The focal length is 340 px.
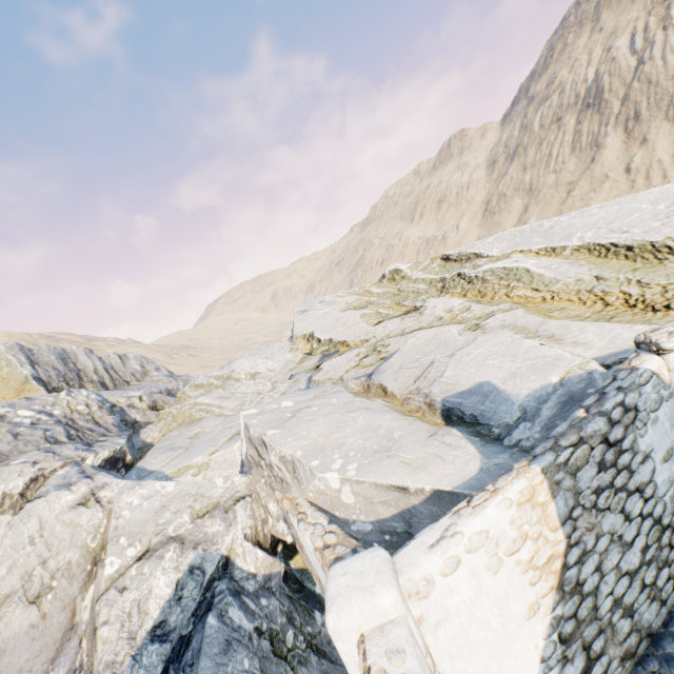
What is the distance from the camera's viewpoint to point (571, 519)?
4.13m

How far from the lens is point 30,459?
28.6 feet

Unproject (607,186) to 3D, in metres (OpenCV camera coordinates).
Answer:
(28.58, -15.88, 35.66)

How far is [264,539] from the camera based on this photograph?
641 centimetres

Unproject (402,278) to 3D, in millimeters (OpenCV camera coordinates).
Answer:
(2931, -2603, 15008)

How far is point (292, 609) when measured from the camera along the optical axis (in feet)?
19.3

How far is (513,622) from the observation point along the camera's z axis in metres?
3.68

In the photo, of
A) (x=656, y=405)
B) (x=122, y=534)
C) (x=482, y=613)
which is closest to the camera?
(x=482, y=613)

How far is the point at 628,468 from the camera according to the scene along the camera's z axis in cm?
462

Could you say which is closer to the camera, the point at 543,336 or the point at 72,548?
the point at 72,548

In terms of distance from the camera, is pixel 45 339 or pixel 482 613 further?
pixel 45 339

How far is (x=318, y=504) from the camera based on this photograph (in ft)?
19.2

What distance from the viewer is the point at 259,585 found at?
570cm

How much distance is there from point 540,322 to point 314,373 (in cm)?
712

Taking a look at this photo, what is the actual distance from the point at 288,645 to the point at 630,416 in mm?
6116

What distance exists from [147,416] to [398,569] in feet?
56.3

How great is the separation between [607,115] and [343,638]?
57956mm

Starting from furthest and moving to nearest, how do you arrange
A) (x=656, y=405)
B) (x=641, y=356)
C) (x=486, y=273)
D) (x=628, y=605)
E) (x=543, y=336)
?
1. (x=486, y=273)
2. (x=543, y=336)
3. (x=641, y=356)
4. (x=656, y=405)
5. (x=628, y=605)

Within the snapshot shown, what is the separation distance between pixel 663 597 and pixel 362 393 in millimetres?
5847

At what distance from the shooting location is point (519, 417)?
570 centimetres

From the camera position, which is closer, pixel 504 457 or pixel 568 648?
pixel 568 648

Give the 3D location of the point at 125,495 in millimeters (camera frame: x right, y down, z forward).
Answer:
(-4234, 3178, 6758)

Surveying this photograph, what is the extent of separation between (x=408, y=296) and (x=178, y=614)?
11.9m
